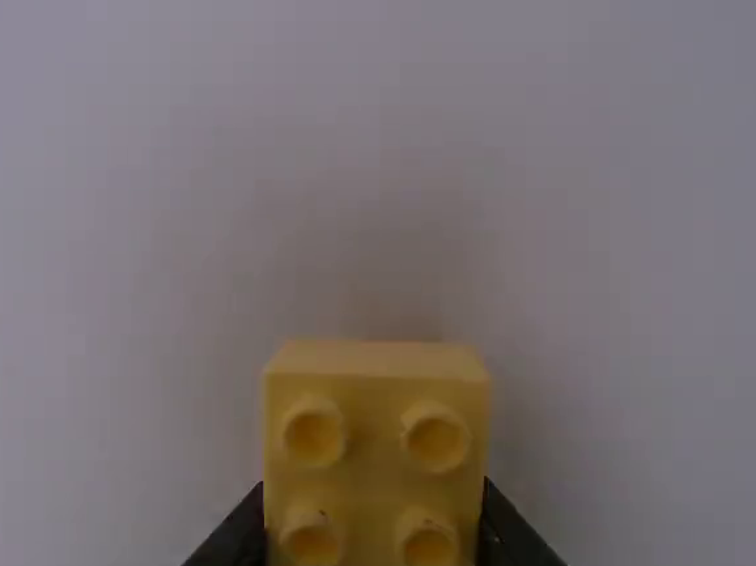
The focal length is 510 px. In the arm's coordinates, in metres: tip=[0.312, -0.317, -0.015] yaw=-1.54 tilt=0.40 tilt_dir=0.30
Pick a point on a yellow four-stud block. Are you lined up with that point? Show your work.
Yellow four-stud block: at (374, 485)
Going straight down, the gripper lands at: (372, 503)
Error right in the image ≈ 0.003 m
Error up in the image ≈ 0.013 m
Image right, in the arm's axes = (cos(yaw), sin(yaw)) = (cos(-1.54), sin(-1.54)) = (0.031, -1.000)
Image up, in the arm's axes = (-sin(yaw), cos(yaw)) = (1.000, 0.031)
Move = error right × image right + error up × image up = 0.003 × (0.031, -1.000) + 0.013 × (1.000, 0.031) = (0.013, -0.003) m
Goal = tip + move = (0.312, -0.317) + (0.013, -0.003) = (0.325, -0.320) m
Distance to move = √(0.013² + (-0.003)²) = 0.013 m
Lined up (within 0.02 m)? 0.013 < 0.02, so yes
